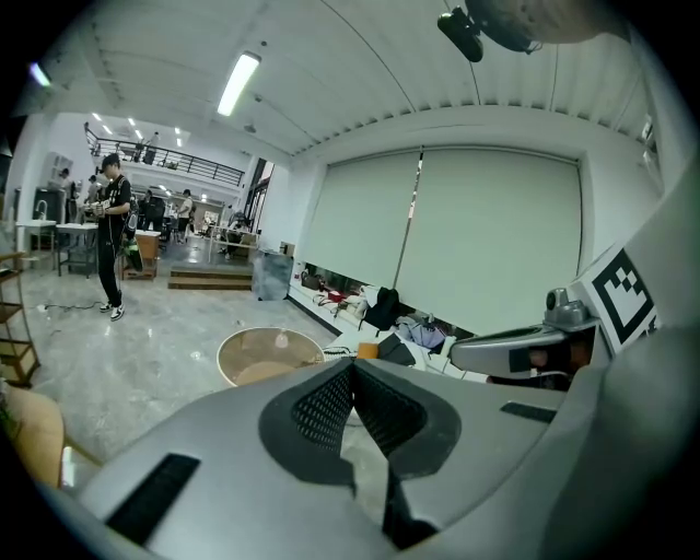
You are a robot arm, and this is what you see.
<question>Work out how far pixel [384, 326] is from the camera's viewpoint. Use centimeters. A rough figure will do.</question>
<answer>The camera is 161 cm from pixel [384, 326].</answer>
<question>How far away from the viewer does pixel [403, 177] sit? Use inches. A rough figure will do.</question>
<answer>71 in or so.</answer>
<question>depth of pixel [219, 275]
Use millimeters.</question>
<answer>Approximately 2559 mm.</answer>
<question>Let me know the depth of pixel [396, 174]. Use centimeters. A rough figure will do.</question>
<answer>Pixel [396, 174] sits about 186 cm away.</answer>
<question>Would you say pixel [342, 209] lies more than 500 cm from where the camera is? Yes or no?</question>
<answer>No.</answer>
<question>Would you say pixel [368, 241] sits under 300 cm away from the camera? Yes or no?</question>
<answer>Yes.</answer>
